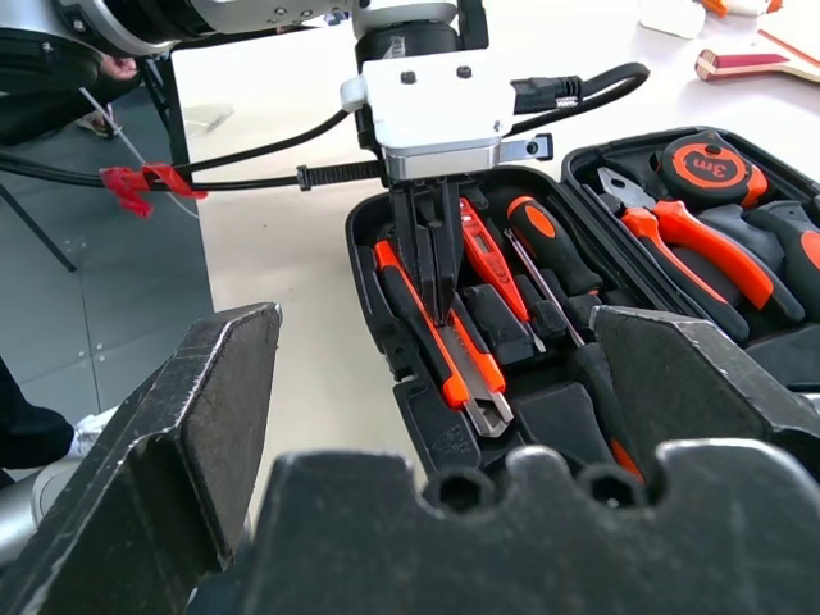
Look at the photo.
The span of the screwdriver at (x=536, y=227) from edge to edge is 22 mm.
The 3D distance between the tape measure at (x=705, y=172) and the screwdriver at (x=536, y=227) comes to 119 mm.
